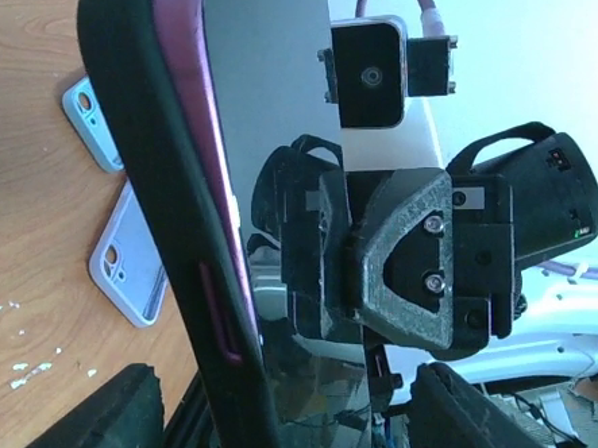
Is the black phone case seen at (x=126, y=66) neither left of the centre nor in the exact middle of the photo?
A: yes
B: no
B

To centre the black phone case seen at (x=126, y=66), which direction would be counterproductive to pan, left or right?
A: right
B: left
A

